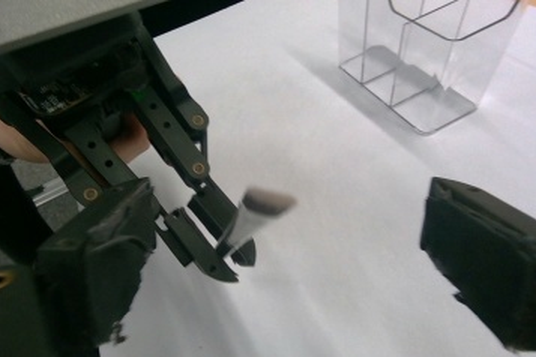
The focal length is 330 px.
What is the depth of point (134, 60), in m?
0.14
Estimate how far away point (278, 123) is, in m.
0.31
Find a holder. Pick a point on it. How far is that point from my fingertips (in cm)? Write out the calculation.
Where the fingertips would meet: at (283, 198), depth ≈ 11.2 cm
Holder: at (427, 68), depth ≈ 22.8 cm
Ahead = object depth - fingertip depth = 22.8 - 11.2 = 11.6 cm
Right of the fingertips ≈ 11.0 cm
Down from the fingertips ≈ -8.5 cm
Distance = √(ahead² + right² + down²) = √(11.6² + 11.0² + (-8.5)²) = 18.1 cm
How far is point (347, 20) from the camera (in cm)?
28.8
